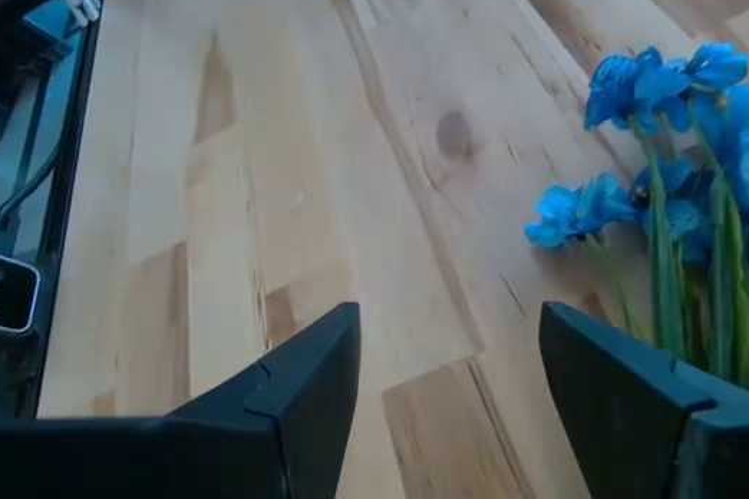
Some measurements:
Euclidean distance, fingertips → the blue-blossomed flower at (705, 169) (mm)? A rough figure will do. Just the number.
99
